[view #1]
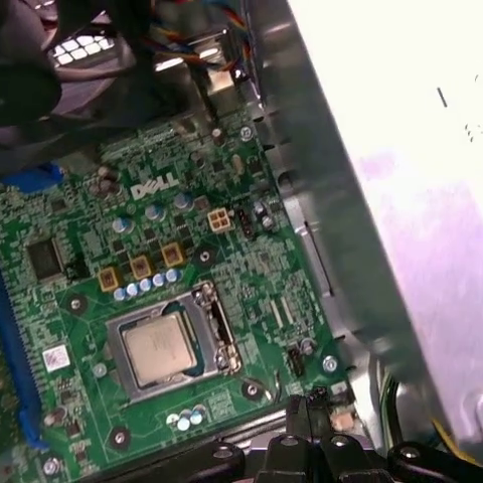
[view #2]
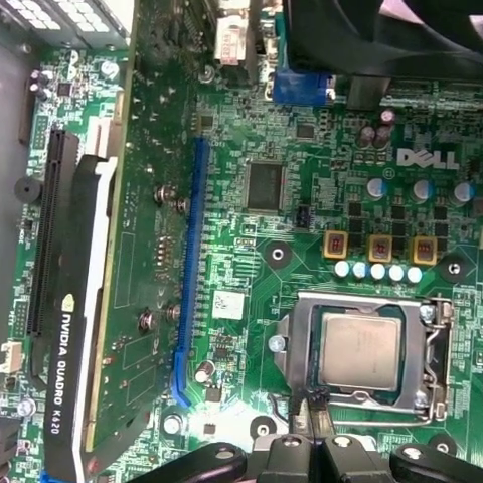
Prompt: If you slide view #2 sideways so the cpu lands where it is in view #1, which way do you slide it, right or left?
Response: left

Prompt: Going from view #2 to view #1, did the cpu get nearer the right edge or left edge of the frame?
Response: left edge

